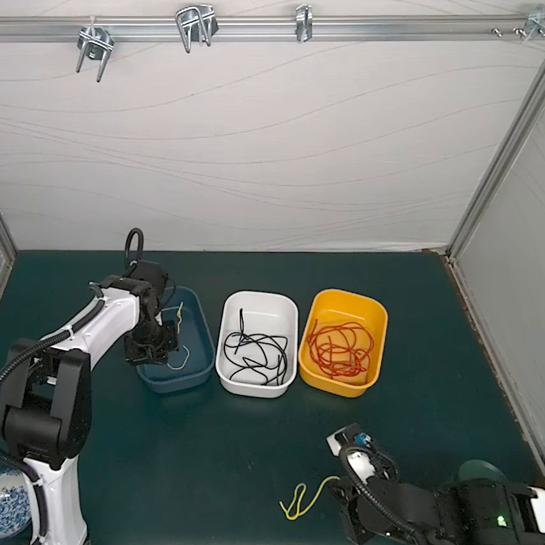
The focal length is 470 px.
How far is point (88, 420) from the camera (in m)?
0.55
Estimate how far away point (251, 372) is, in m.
1.00
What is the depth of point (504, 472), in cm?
76.2
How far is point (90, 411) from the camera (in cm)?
56.8
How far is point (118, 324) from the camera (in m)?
0.66
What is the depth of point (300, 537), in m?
0.80
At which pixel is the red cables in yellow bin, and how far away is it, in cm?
(343, 348), 104.4 cm
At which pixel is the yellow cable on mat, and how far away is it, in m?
(308, 485), 0.699 m
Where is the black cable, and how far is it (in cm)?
(263, 357), 102.9 cm
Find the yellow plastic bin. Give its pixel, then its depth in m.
(341, 348), 1.045 m
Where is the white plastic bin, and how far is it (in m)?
(259, 332), 1.064 m
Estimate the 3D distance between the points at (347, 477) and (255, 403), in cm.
31.5
